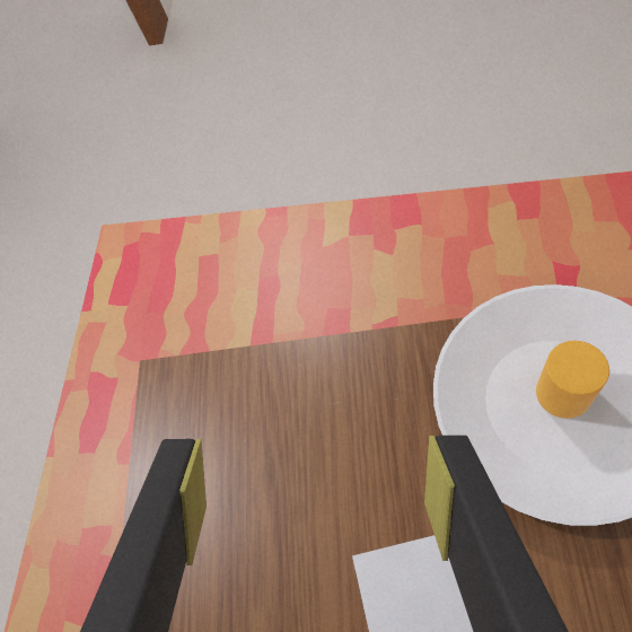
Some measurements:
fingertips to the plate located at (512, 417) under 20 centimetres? No
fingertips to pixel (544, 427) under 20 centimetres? No
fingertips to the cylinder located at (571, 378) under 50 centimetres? Yes
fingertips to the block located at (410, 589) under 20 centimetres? No
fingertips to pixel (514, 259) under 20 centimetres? No
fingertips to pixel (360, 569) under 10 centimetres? No
